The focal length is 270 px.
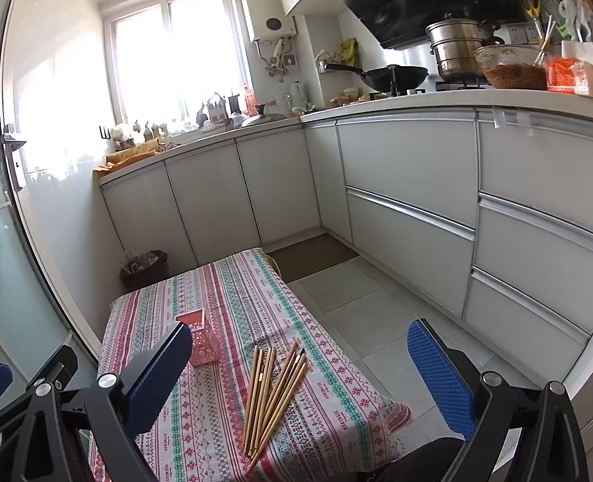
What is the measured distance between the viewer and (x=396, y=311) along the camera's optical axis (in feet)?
3.26

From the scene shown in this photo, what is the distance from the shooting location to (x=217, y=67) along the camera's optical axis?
173.1 centimetres

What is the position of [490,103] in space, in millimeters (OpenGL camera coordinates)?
(425, 309, -419)

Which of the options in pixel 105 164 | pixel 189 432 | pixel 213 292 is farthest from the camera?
pixel 105 164

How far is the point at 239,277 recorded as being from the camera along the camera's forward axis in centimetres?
85.2

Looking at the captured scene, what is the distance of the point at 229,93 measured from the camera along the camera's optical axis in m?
1.83

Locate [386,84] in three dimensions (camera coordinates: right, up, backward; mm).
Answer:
(387, 687, -980)

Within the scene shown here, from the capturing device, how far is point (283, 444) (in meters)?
0.33

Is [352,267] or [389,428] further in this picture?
[352,267]

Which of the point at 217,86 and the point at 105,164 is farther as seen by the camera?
the point at 217,86

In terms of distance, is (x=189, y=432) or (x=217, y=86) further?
(x=217, y=86)

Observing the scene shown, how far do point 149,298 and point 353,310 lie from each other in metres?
0.79

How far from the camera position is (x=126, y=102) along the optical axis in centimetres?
157.5

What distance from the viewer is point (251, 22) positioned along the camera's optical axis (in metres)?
1.45

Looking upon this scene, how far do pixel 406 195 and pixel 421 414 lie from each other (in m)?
0.71

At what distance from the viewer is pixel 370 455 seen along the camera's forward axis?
334mm

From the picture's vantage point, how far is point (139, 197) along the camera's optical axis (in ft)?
4.19

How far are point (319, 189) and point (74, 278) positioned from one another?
52.83 inches

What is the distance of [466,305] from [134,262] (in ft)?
5.06

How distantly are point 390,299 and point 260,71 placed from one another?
182.2 centimetres

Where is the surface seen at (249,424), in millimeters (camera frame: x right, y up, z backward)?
(-81, -309, -371)

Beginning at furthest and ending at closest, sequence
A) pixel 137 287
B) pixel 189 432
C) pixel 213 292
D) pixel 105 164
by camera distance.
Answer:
pixel 105 164
pixel 137 287
pixel 213 292
pixel 189 432

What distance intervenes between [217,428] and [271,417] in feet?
0.34
